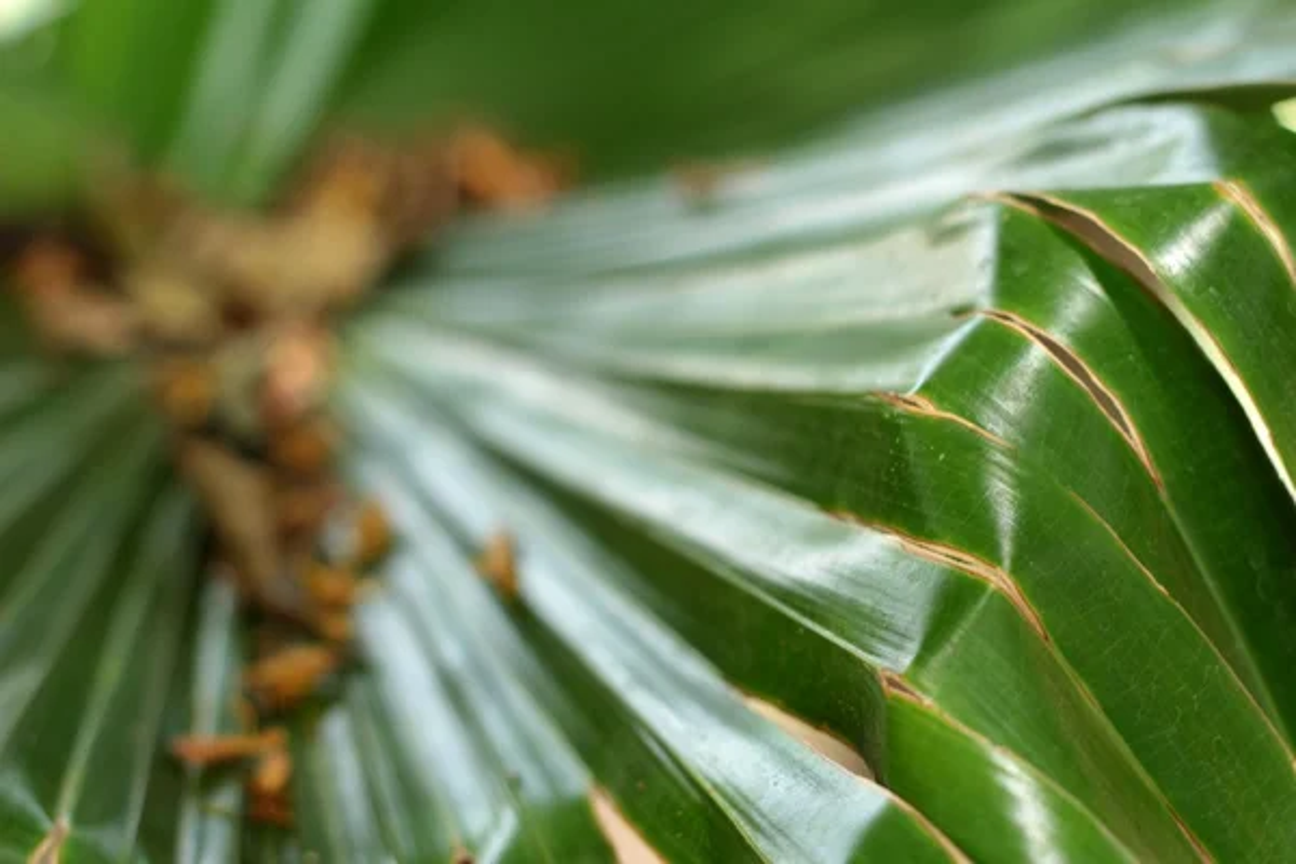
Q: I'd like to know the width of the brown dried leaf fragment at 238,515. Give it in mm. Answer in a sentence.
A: The width of the brown dried leaf fragment at 238,515 is 15 mm.
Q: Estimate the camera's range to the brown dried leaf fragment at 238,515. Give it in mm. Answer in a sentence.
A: From where the picture was taken, the brown dried leaf fragment at 238,515 is about 414 mm away.
